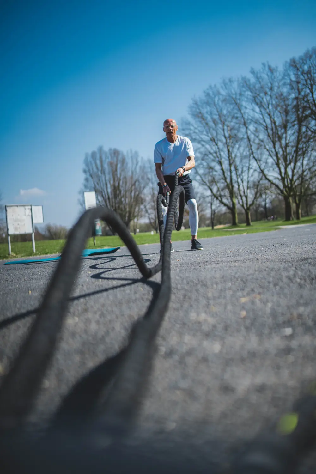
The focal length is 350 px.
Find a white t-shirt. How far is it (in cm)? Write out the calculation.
Position in the image: (173, 154)
Edge pixels: (154, 162), (191, 143)
Size in pixels = √((191 − 154)² + (162 − 143)²) = 42 px
True size ≈ 58.7 cm
Distance from the camera = focal length × true size ÷ size in pixels = 350 × 58.7 ÷ 42 = 489.2 cm
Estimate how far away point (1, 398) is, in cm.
147.8
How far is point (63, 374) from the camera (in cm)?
174.2
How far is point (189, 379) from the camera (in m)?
1.668
